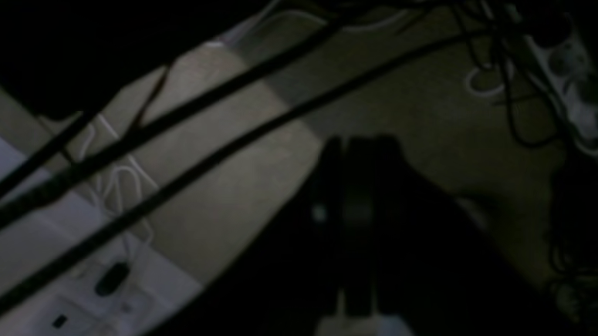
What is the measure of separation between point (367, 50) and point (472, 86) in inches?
7.39

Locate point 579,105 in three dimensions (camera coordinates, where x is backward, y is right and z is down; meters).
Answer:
(-0.523, 0.377, -0.087)

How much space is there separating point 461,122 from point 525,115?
110 millimetres

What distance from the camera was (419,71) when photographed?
707 mm

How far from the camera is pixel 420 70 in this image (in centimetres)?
70.5

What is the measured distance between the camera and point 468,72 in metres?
0.68

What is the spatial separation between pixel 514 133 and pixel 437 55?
0.20m

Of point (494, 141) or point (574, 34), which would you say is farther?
point (494, 141)

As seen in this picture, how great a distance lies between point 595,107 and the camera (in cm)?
50.9

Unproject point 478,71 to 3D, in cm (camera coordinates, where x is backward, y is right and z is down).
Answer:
(-66.4, 29.5, -16.0)

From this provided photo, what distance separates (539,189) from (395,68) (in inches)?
14.01

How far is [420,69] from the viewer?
704mm

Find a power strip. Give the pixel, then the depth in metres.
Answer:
[579,95], 0.521 metres

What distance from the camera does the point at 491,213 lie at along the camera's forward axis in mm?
801

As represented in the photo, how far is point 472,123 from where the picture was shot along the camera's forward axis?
0.72 meters

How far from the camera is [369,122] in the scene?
789 millimetres
